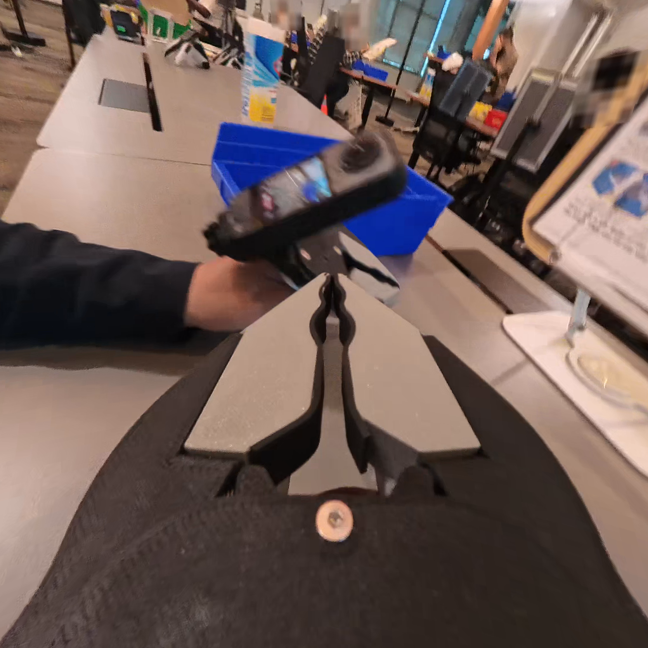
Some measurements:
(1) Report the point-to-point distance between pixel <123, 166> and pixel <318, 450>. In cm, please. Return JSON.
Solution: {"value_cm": 52}
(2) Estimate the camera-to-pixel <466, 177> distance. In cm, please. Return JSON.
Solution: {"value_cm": 264}
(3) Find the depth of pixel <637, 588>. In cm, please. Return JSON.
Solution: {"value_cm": 23}
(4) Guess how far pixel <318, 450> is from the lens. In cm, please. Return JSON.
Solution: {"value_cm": 24}
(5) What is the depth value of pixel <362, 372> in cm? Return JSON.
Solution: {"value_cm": 8}
